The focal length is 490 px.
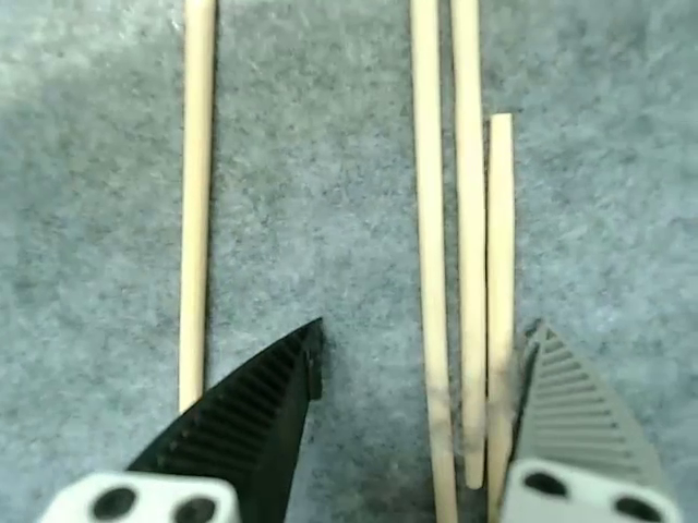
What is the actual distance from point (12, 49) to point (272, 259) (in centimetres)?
7.0

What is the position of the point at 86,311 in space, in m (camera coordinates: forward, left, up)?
(0.119, 0.063, -0.012)

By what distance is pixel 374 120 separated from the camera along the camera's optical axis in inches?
4.07

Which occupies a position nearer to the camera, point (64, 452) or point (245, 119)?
point (245, 119)

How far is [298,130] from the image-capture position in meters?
0.105

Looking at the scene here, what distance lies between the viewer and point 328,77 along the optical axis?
0.102m

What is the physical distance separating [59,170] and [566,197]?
111 mm

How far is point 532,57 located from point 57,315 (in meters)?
0.122

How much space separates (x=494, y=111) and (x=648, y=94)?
31mm

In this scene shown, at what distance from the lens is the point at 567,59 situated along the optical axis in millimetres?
98

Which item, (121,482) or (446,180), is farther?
(446,180)

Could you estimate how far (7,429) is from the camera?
5.04 inches

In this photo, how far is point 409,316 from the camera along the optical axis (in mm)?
116

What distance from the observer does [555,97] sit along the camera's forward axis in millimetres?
101

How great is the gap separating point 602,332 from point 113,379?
0.389 feet

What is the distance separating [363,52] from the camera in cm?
10.0

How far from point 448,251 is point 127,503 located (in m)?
0.077

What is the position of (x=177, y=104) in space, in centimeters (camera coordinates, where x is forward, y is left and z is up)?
(10.4, 3.6, 3.3)

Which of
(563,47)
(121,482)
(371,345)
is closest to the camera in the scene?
(121,482)

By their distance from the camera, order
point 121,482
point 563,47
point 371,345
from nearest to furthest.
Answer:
point 121,482 → point 563,47 → point 371,345

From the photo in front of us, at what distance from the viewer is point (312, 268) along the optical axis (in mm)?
114

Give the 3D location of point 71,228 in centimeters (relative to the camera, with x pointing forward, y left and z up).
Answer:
(11.4, 6.4, 0.8)

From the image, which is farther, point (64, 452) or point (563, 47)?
point (64, 452)
